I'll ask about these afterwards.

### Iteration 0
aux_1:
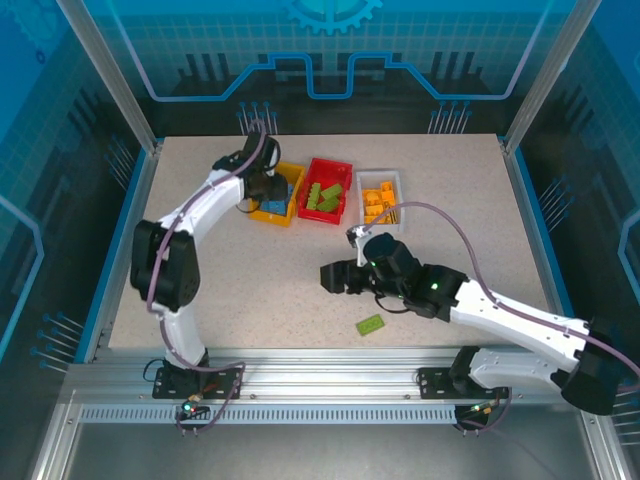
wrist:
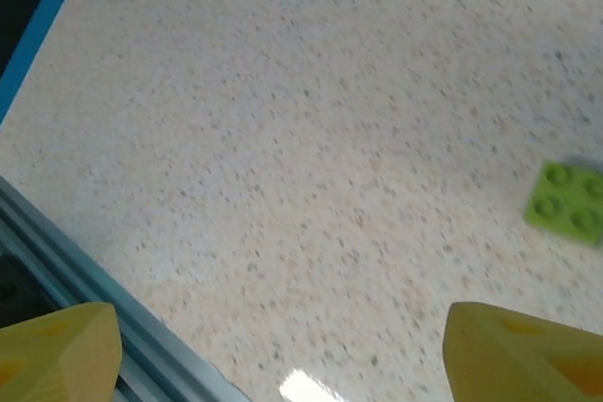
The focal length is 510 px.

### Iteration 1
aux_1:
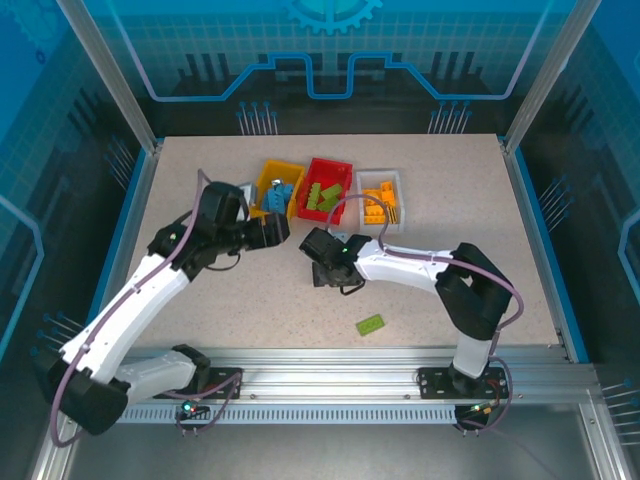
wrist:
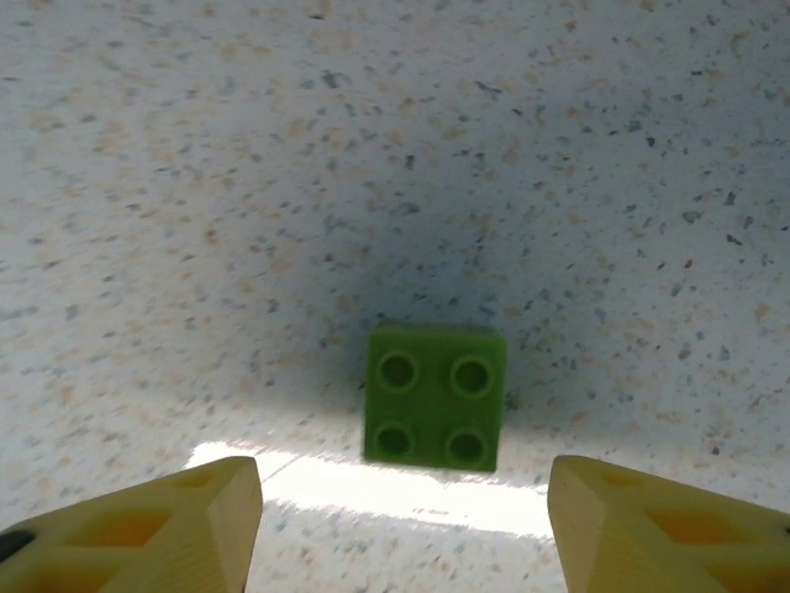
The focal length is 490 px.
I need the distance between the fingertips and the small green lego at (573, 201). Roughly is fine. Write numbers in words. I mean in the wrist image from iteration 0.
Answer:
Nineteen centimetres
